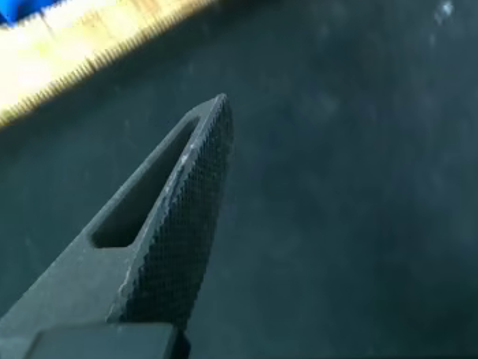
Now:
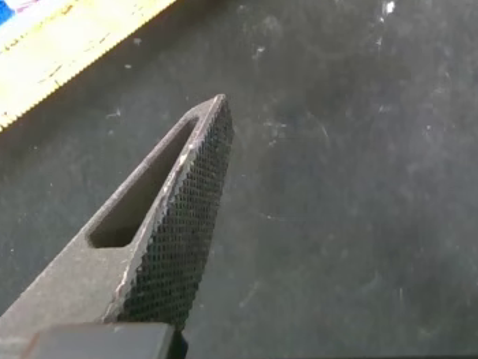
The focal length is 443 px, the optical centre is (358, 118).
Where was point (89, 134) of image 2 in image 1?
[165, 85]
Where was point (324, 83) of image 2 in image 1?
[378, 71]
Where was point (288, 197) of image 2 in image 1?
[333, 168]
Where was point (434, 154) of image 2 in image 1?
[467, 150]
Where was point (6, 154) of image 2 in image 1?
[92, 92]
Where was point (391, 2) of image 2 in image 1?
[449, 4]
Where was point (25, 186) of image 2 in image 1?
[105, 123]
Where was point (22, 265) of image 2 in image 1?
[97, 191]
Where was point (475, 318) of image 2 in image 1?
out of view
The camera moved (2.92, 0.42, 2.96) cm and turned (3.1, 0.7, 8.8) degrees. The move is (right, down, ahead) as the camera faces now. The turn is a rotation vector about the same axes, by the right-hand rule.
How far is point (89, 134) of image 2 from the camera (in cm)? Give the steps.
Match in image 1: (165, 85)
Lens distortion: small
With the camera's turn undone = (165, 85) rotated by (-3.1, -0.7, -8.8) degrees = (158, 139)
Disparity in x = 158 - 89 = 69 px
Pixels from centre = 158 - 358 = -200 px
Depth = (focal length · move right - pixels from centre · move ahead) / disparity = (443 · 2.92 - (-200) · 2.96) / 69 = (1293.56 - (-592)) / 69 = 1885.56 / 69 = 27.3 cm
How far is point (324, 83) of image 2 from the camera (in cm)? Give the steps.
Match in image 1: (378, 71)
Lens distortion: small
With the camera's turn undone = (378, 71) rotated by (-3.1, -0.7, -8.8) degrees = (367, 93)
Disparity in x = 367 - 324 = 43 px
Pixels from centre = 367 - 358 = 9 px
Depth = (focal length · move right - pixels from centre · move ahead) / disparity = (443 · 2.92 - 9 · 2.96) / 43 = (1293.56 - 26.64) / 43 = 1266.92 / 43 = 29.5 cm
